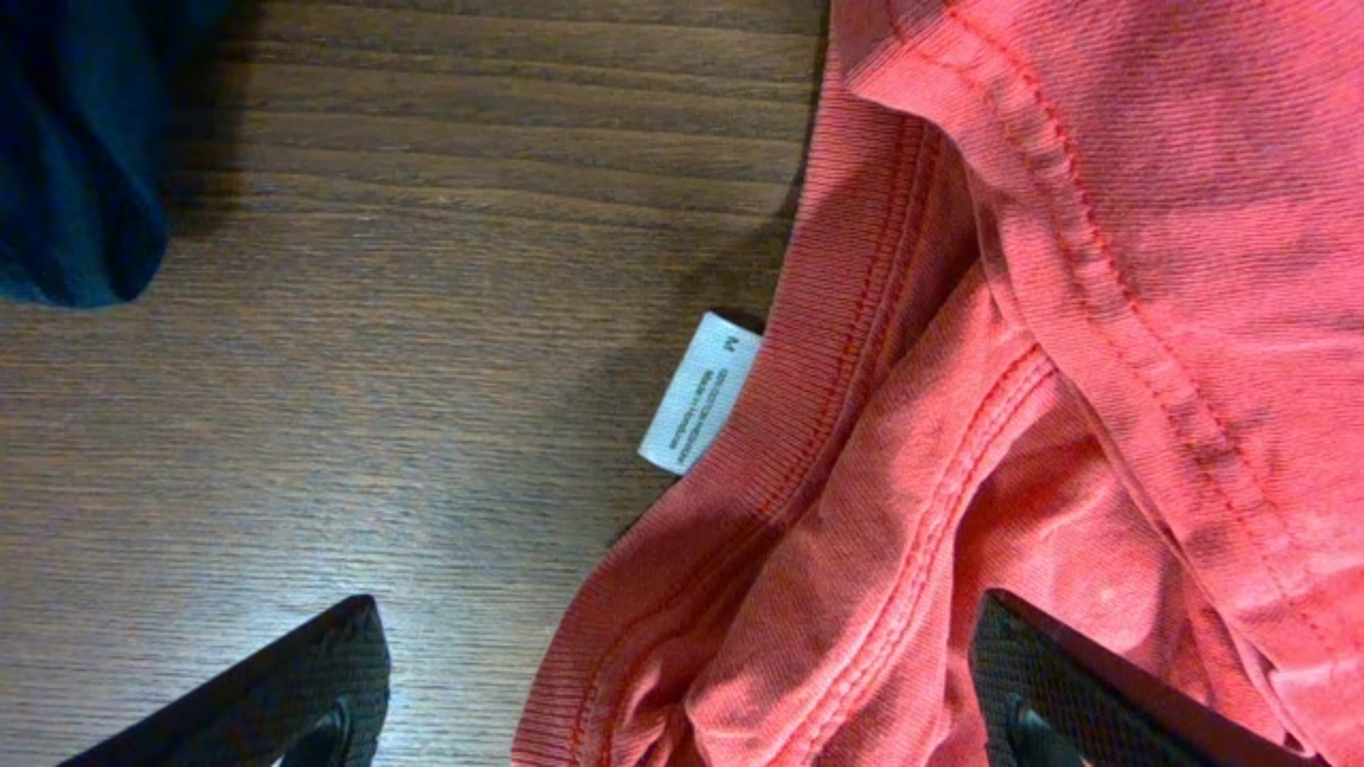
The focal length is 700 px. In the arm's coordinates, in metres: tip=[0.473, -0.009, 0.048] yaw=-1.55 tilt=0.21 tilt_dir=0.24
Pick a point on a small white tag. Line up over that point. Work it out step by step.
Small white tag: at (689, 418)
Going straight down, the gripper lands at: (692, 498)
Error right in the picture ~ -0.001 m
Error up in the picture ~ 0.014 m
Picture right, in the arm's axes = (cos(yaw), sin(yaw)) = (cos(-1.55), sin(-1.55)) = (0.021, -1.000)
Picture up, in the arm's axes = (-sin(yaw), cos(yaw)) = (1.000, 0.021)
Move = error right * picture right + error up * picture up = -0.001 * (0.021, -1.000) + 0.014 * (1.000, 0.021) = (0.014, 0.001) m
Goal = tip + move = (0.473, -0.009) + (0.014, 0.001) = (0.487, -0.008) m
Distance to move = sqrt(0.014**2 + 0.001**2) = 0.014 m
Already lined up (within 0.02 m)? 0.014 < 0.02, so yes
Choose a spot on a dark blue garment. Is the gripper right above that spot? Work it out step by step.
Dark blue garment: at (92, 52)
Going straight down, the gripper lands at: (692, 498)
Error right in the picture ~ -0.091 m
Error up in the picture ~ 0.078 m
Picture right, in the arm's axes = (cos(yaw), sin(yaw)) = (cos(-1.55), sin(-1.55)) = (0.021, -1.000)
Picture up, in the arm's axes = (-sin(yaw), cos(yaw)) = (1.000, 0.021)
Move = error right * picture right + error up * picture up = -0.091 * (0.021, -1.000) + 0.078 * (1.000, 0.021) = (0.076, 0.093) m
Goal = tip + move = (0.473, -0.009) + (0.076, 0.093) = (0.549, 0.084) m
Distance to move = sqrt(0.076**2 + 0.093**2) = 0.120 m
Lined up (within 0.02 m)? 0.120 >= 0.02, so no
